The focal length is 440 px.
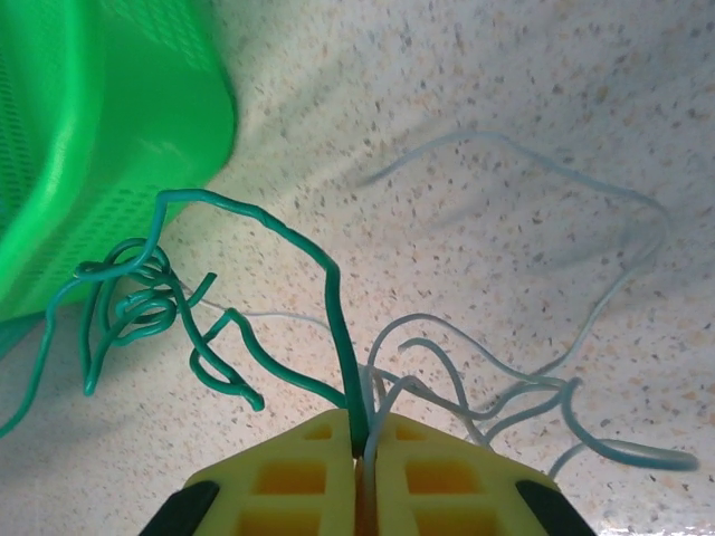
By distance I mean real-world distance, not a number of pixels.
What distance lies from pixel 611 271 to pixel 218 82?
201 mm

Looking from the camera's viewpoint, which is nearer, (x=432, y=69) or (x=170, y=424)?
(x=432, y=69)

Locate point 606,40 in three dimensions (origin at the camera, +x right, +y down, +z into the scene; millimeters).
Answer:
(80, -75, 140)

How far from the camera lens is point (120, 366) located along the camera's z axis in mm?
316

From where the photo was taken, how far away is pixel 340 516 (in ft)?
0.184

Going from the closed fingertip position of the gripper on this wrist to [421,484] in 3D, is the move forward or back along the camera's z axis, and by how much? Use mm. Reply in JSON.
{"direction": "back", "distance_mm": 21}

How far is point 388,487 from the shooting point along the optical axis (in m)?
0.062

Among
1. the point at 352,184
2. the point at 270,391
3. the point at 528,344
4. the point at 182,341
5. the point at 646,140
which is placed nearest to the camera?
the point at 646,140

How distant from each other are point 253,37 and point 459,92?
125 millimetres

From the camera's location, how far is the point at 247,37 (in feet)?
0.756

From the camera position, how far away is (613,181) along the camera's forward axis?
0.140 metres

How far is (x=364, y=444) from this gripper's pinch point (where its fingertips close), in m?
0.017

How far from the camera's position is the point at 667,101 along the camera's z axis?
131mm

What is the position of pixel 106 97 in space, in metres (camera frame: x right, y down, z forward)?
(-0.091, -0.063, 0.156)

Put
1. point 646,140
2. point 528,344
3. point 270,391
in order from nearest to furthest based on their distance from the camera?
point 646,140 < point 528,344 < point 270,391

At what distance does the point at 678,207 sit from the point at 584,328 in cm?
4.6

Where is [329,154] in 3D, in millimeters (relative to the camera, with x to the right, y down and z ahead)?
(-14, -55, 203)

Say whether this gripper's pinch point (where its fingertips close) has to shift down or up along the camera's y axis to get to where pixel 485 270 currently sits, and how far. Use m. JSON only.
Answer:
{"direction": "up", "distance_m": 0.035}

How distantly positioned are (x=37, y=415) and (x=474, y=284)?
438 millimetres

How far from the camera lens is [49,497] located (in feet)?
1.292

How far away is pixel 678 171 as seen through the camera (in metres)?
0.130

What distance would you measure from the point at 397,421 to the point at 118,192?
172mm

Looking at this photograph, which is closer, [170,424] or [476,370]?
[476,370]

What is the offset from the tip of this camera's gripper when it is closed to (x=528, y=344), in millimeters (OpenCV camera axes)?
(59, -9, 63)

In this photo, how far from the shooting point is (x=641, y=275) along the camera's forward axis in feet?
0.447

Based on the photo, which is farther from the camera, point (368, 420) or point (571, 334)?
point (571, 334)

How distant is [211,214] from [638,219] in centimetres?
20.9
